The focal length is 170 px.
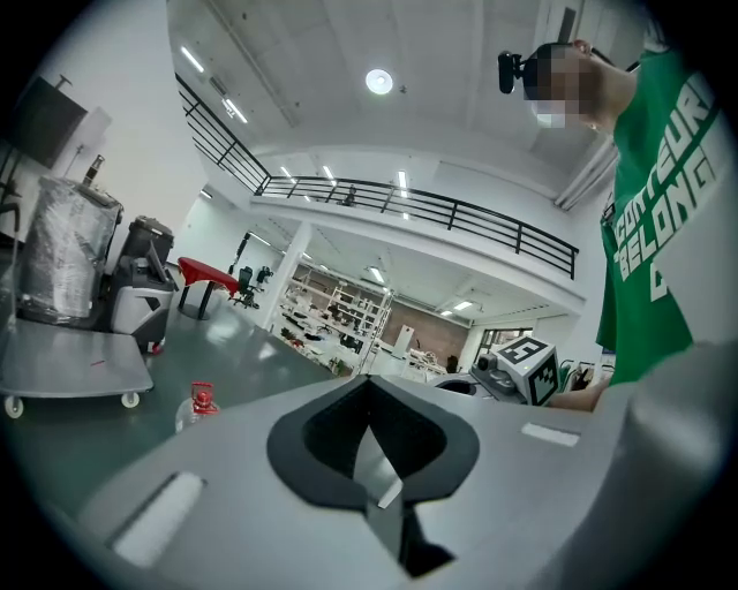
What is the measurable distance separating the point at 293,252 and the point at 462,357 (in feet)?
23.861

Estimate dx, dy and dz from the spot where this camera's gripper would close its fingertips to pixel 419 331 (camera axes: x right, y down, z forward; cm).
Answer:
(212.8, 157.1, 695.1)

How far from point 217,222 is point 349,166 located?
510.3 centimetres

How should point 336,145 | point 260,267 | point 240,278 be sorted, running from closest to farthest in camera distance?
point 336,145 → point 240,278 → point 260,267

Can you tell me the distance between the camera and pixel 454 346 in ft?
21.826

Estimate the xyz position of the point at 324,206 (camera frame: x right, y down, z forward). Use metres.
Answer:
(-0.879, -1.732, 3.229)

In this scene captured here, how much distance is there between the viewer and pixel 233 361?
1.668 metres

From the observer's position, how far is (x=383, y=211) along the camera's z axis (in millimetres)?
3195

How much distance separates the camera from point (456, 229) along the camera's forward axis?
2876mm

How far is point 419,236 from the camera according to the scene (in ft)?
9.070

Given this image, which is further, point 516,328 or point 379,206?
point 516,328

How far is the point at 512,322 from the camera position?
166.57 inches

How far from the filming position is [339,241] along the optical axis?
468.6 centimetres

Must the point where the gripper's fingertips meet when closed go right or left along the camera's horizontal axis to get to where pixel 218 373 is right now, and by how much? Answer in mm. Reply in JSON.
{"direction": "left", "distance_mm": 1495}

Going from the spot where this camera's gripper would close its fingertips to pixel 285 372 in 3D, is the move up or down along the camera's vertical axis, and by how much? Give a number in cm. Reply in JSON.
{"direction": "down", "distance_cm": 100.1}

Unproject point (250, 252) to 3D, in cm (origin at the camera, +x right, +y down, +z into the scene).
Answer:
(-480.4, -163.6, 623.1)

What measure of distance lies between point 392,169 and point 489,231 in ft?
14.132

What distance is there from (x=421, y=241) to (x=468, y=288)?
69.70 inches

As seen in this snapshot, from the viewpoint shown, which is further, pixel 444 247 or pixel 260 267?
pixel 260 267

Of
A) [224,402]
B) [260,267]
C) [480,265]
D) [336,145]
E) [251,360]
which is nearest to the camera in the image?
[224,402]

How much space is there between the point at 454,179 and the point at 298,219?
361.0 cm

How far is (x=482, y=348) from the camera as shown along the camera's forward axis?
5818 millimetres

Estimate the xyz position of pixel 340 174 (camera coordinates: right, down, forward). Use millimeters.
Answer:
(-1152, -4947, 6390)

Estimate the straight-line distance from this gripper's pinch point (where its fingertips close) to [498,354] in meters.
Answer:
0.201

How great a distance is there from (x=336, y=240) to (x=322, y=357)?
121.87 inches

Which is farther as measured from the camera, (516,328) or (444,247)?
(516,328)

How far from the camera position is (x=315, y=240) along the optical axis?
520.4 centimetres
